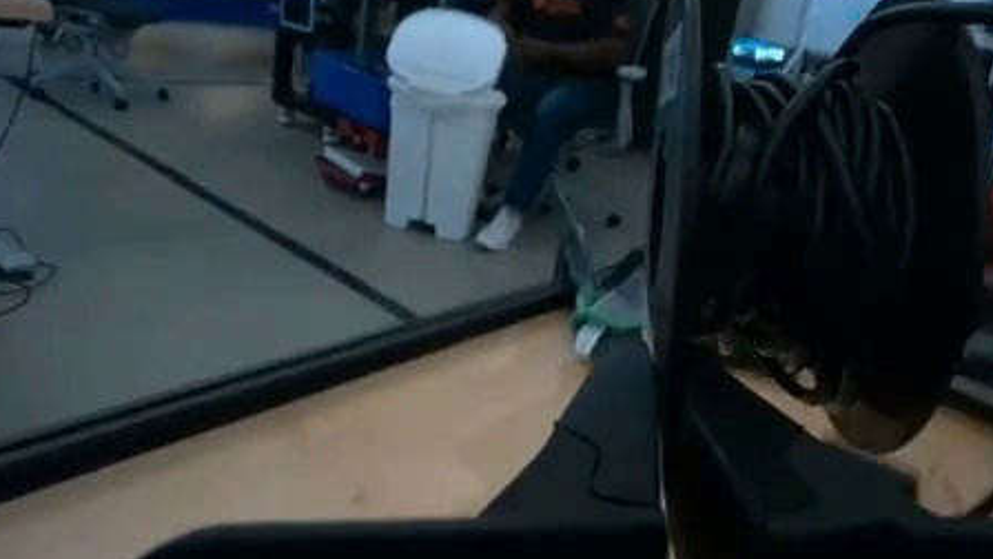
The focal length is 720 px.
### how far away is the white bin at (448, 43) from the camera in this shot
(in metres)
2.67 metres

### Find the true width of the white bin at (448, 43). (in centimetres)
40 centimetres

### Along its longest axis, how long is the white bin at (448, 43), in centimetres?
87 centimetres

